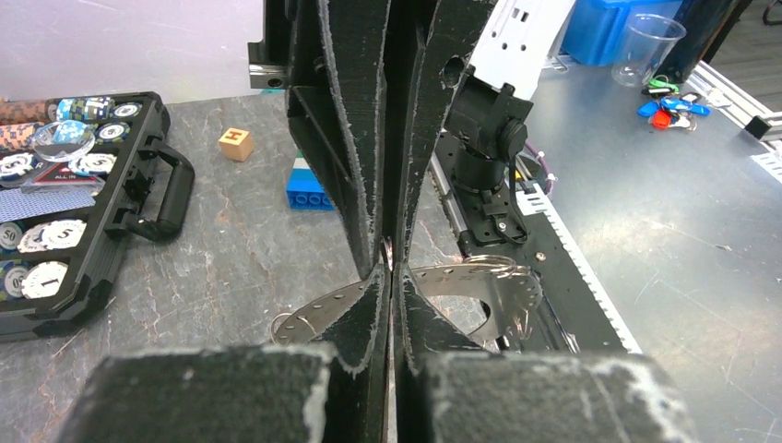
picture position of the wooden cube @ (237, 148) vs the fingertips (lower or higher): higher
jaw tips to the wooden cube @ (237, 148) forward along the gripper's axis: 33.0 cm
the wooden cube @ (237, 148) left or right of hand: left
